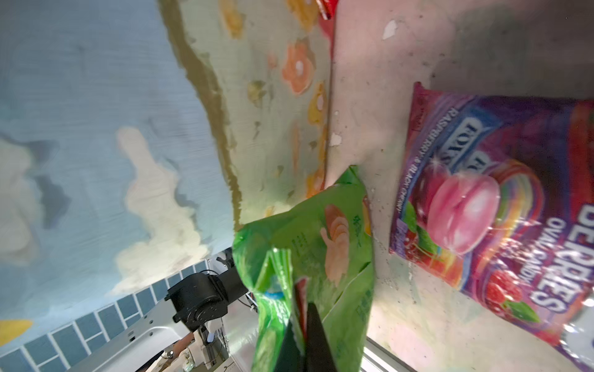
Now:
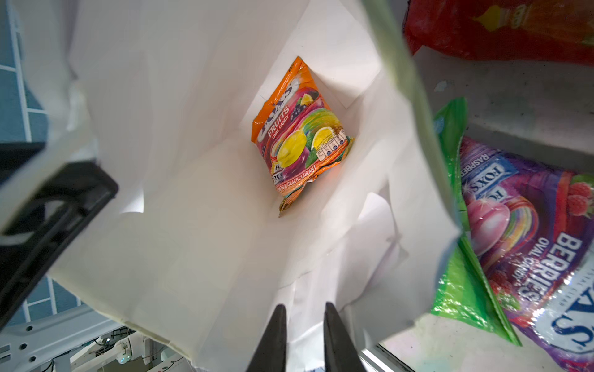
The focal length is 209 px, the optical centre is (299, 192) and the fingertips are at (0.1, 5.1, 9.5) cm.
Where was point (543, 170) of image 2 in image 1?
[541, 112]
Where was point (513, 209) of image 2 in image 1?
[503, 180]
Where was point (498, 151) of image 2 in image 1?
[470, 99]
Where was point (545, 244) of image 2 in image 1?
[559, 227]
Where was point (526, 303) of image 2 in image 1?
[547, 314]
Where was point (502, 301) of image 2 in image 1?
[513, 311]
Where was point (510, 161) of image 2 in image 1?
[488, 110]
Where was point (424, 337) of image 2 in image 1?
[437, 345]
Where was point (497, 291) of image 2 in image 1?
[503, 297]
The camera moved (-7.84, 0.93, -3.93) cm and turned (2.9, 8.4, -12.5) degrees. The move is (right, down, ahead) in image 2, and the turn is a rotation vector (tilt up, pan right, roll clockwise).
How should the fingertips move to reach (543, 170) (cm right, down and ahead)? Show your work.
In image 1: (541, 112)
Lens distortion: small
Without the rotation = (541, 112) rotated by (-2.9, -8.4, 12.5) degrees = (486, 177)
Parallax in x = 486 - 543 = -57 px
Pixels from centre = 486 - 299 = 187 px
Depth = (focal length * move right - pixels from centre * move ahead) / parallax = (209 * (-7.84) - 187 * (-3.93)) / (-57) = (-1638.56 - (-734.91)) / (-57) = -903.65 / (-57) = 15.9 cm
Right of the camera = (x - centre x) * depth / focal length = (543 - 299) * 15.9 / 209 = 18.6 cm
Down from the camera = (y - centre y) * depth / focal length = (170 - 192) * 15.9 / 209 = -1.7 cm
Offset = (right, down, depth) - fingertips = (18.6, -1.7, 15.9) - (0.1, 5.1, 9.5) = (18.5, -6.8, 6.4) cm
Is that point where the fingertips would close? no
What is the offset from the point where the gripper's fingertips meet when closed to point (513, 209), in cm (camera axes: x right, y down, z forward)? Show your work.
In image 1: (503, 180)
Lens distortion: small
Without the rotation = (503, 180) rotated by (-2.9, -8.4, 12.5) degrees = (448, 228)
Parallax in x = 448 - 513 = -65 px
Pixels from centre = 448 - 299 = 149 px
Depth = (focal length * move right - pixels from centre * move ahead) / parallax = (209 * (-7.84) - 149 * (-3.93)) / (-65) = (-1638.56 - (-585.57)) / (-65) = -1052.99 / (-65) = 16.2 cm
Right of the camera = (x - centre x) * depth / focal length = (513 - 299) * 16.2 / 209 = 16.6 cm
Down from the camera = (y - centre y) * depth / focal length = (209 - 192) * 16.2 / 209 = 1.3 cm
Offset = (right, down, depth) - fingertips = (16.6, 1.3, 16.2) - (0.1, 5.1, 9.5) = (16.5, -3.8, 6.7) cm
Is that point where the fingertips would close? no
